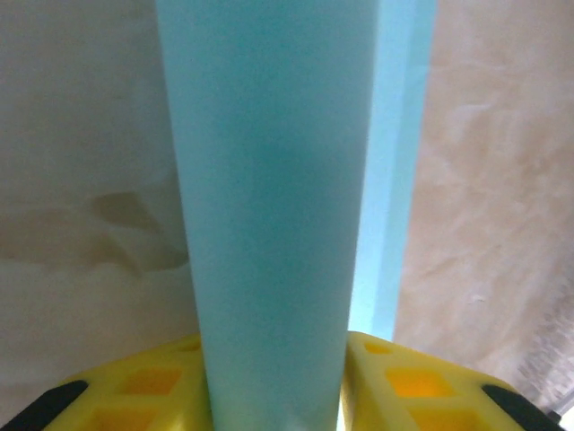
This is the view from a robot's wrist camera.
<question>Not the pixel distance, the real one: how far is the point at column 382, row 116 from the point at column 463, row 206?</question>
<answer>6.4 centimetres</answer>
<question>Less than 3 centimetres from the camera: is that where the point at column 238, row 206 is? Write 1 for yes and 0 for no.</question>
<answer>0</answer>
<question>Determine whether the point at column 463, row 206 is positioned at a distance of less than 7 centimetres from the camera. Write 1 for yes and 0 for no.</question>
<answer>0</answer>
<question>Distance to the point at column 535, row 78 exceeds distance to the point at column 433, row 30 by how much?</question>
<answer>3.6 centimetres</answer>
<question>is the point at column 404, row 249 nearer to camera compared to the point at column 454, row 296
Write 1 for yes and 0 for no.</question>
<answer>1</answer>
